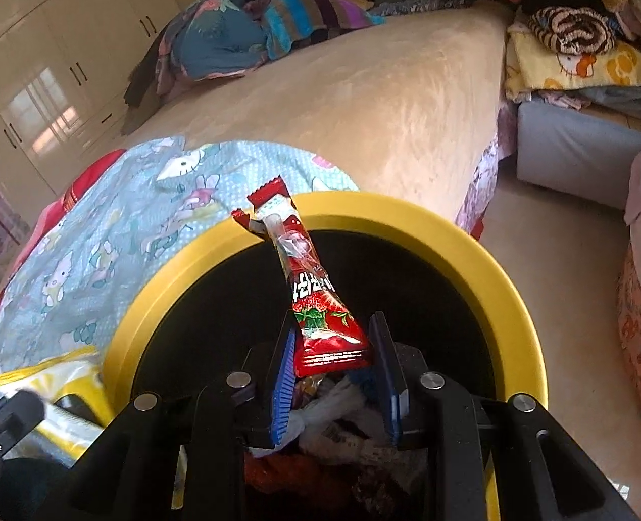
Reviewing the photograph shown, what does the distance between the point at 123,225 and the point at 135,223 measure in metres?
0.03

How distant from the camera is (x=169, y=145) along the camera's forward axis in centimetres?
58.9

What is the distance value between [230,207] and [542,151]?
72.4 cm

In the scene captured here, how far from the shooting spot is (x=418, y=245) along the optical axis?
16.7 centimetres

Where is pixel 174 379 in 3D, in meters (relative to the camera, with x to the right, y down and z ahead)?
(-0.110, 0.090, 0.202)

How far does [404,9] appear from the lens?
2.727ft

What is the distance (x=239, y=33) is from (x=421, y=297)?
109.9 centimetres

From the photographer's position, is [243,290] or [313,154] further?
[313,154]

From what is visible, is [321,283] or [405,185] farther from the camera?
[405,185]

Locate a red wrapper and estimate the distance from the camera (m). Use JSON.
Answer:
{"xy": [316, 312], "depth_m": 0.110}

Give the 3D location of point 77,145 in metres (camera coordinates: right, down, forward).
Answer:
(-2.174, -0.966, 1.967)

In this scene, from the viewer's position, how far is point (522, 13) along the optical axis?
19.79 inches

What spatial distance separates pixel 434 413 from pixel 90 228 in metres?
0.57

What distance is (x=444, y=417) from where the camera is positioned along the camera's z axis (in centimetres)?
6.1

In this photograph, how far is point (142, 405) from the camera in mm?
66

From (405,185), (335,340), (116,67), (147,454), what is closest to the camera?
(147,454)

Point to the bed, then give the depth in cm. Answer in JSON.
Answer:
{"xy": [378, 110], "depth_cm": 37.6}

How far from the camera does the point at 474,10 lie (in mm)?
639

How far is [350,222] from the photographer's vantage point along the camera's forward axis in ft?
0.66
